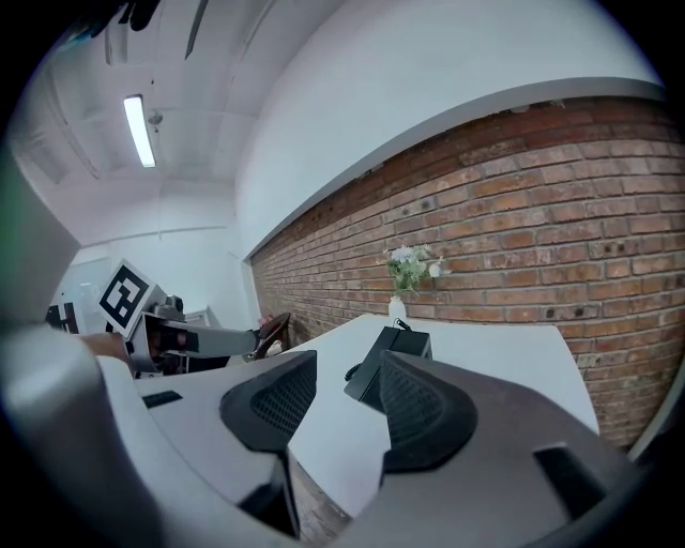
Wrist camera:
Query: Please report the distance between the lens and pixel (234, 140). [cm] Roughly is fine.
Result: The estimated depth of pixel (234, 140) from the camera is 178 cm.
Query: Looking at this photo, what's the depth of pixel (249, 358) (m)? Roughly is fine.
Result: The distance from the camera to pixel (249, 358) is 1.15 m.
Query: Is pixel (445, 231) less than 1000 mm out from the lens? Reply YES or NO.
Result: YES
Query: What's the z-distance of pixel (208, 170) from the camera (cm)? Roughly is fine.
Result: Pixel (208, 170) has a depth from the camera of 218 cm.
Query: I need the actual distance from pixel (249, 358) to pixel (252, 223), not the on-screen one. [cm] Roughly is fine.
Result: The segment joining pixel (249, 358) and pixel (252, 223) has a length of 156 cm.
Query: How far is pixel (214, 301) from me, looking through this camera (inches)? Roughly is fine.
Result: Seen from the camera, pixel (214, 301) lies at a depth of 96 in.
